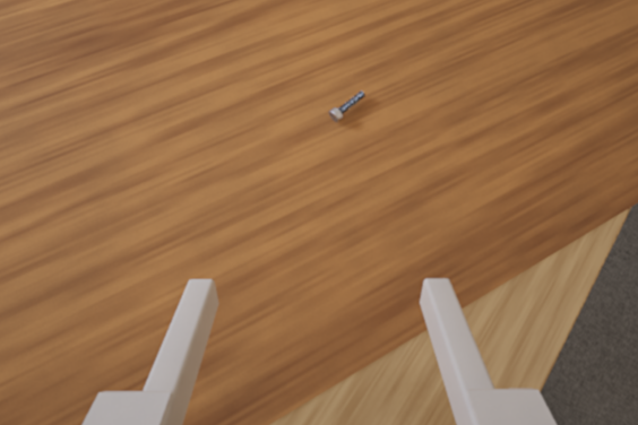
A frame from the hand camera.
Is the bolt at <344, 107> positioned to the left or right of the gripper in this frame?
right

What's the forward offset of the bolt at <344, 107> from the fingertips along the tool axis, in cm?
11.7 centimetres

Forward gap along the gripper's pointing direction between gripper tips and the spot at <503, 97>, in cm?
13.7 centimetres

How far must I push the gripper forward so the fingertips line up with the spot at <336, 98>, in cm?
12.9 centimetres

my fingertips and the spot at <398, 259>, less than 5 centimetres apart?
no

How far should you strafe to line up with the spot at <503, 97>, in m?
right 0.127 metres

